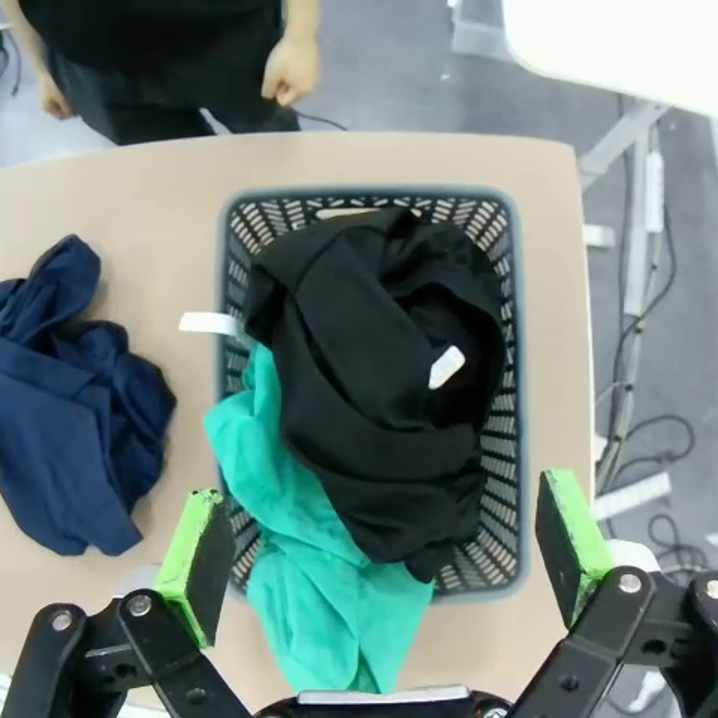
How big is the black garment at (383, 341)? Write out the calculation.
Real size: about 22.2 cm
Endpoints: (341, 217), (454, 545)
Size in the image = sqrt((454 - 341)^2 + (545 - 217)^2) = 347 px
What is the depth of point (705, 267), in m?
1.47
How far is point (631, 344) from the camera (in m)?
1.44
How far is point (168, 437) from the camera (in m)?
0.48
